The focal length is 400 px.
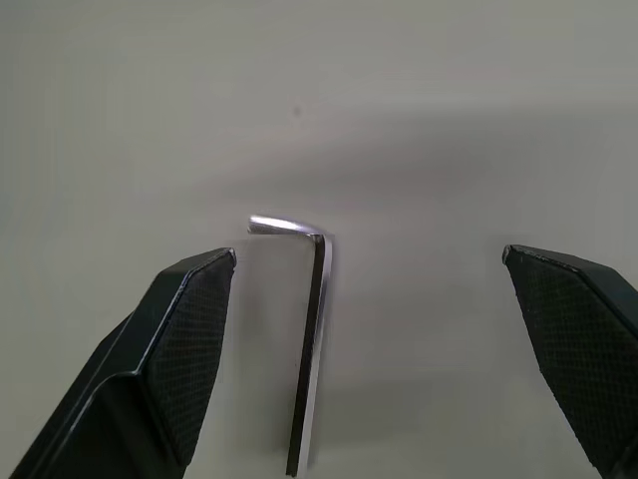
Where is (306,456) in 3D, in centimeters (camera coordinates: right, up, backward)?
(-0.2, -6.0, -10.8)

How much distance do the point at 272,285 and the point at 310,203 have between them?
0.03m

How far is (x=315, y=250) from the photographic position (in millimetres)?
125

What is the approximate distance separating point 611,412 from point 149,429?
0.08m

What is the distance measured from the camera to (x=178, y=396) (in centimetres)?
6.7

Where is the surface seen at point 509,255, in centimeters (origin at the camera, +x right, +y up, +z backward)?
(5.1, -0.4, -10.1)

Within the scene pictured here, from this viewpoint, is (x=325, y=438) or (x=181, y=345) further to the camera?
(x=325, y=438)

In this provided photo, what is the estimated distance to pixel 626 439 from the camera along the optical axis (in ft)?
0.20

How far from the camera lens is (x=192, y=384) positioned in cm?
7.2

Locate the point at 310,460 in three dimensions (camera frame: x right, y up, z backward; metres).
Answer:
(-0.001, -0.061, -0.107)

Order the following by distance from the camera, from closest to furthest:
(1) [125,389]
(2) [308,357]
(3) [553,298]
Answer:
(1) [125,389], (3) [553,298], (2) [308,357]

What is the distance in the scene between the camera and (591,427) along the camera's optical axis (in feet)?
0.23

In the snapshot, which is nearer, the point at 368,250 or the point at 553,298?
the point at 553,298

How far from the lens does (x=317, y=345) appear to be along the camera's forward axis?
0.12m

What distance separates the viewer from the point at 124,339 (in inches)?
2.42

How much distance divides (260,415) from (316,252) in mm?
50

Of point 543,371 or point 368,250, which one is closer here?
point 543,371

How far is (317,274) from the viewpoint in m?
0.12

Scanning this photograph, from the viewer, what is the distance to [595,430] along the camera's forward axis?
0.07m

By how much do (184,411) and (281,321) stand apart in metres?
0.05

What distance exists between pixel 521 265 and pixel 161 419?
0.08 metres

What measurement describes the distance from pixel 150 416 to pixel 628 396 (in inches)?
2.96

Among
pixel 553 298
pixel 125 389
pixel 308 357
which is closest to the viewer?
pixel 125 389
